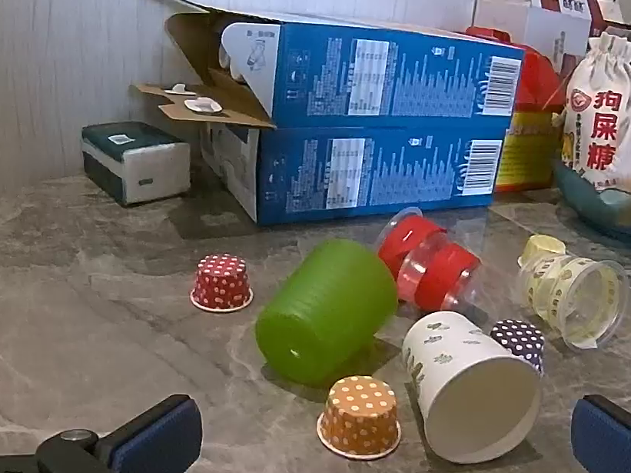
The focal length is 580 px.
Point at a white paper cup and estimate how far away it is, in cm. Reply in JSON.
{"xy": [465, 388], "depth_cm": 29.5}
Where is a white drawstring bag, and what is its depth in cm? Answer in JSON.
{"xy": [603, 127], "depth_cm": 62.0}
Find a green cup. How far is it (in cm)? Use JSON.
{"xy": [323, 311], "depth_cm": 35.0}
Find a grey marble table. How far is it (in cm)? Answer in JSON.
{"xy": [94, 307], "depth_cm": 40.9}
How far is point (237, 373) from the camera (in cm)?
36.6
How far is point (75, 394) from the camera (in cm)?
32.0
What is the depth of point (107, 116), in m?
0.67
